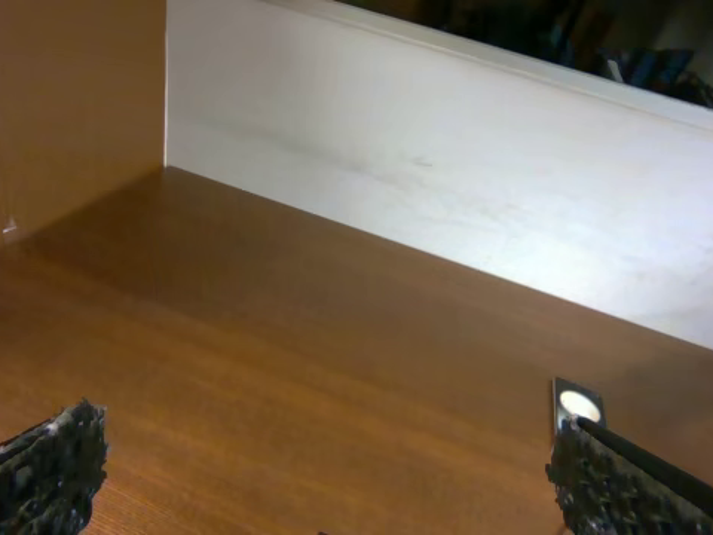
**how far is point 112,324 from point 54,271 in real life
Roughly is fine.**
roughly 137mm

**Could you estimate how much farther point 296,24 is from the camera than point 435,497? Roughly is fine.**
Point 296,24 is farther by 332mm.

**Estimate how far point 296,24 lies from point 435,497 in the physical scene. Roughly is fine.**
Roughly 766mm.

